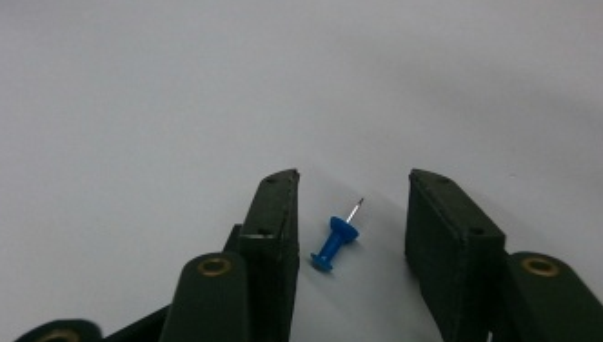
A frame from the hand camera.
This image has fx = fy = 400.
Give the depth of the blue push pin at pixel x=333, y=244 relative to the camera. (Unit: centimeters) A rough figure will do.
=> That's 11cm.
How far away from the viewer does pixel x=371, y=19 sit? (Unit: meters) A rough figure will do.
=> It's 0.16m away.
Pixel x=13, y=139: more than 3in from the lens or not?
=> Yes
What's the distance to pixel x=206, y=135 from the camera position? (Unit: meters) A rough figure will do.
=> Pixel x=206, y=135 sits about 0.13m away.
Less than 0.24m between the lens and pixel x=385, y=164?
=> Yes
